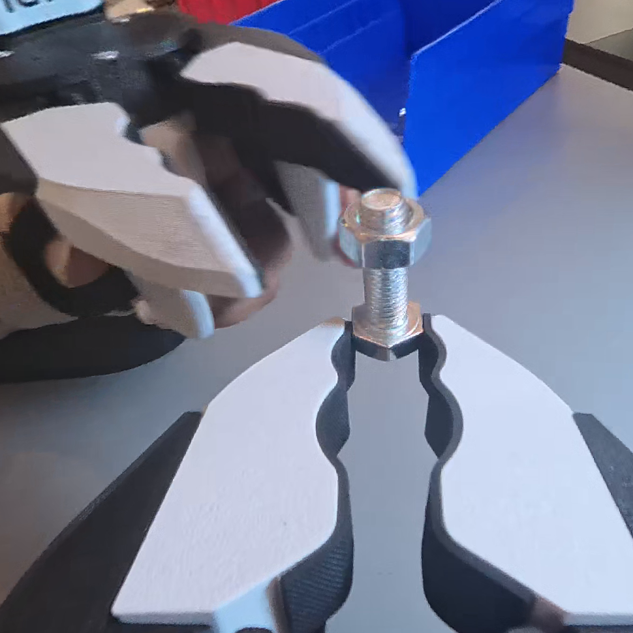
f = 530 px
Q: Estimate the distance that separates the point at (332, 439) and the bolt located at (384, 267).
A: 0.036m.
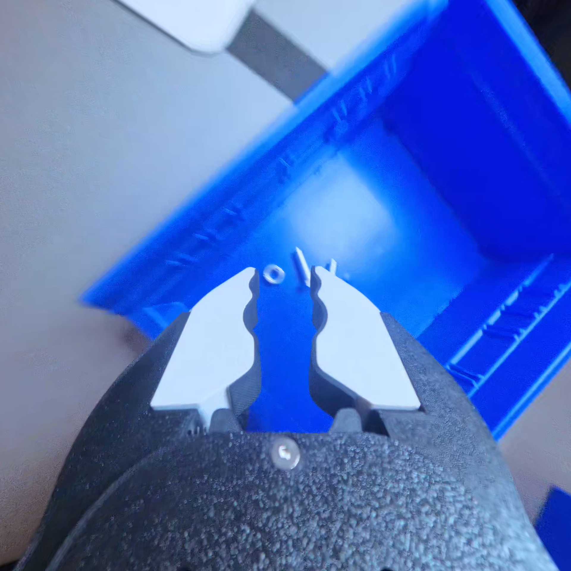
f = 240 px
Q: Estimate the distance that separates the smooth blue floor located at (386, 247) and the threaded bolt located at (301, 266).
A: 0.091m.
